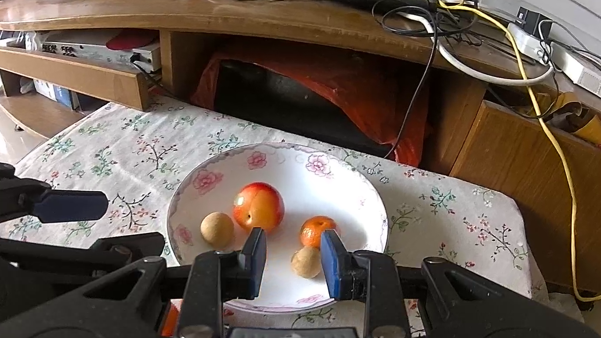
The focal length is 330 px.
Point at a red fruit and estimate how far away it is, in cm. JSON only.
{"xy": [258, 205], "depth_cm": 26.2}
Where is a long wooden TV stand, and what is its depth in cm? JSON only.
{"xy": [478, 142], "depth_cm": 32.4}
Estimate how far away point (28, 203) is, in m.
0.127
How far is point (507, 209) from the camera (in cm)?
31.4
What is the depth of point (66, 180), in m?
0.305
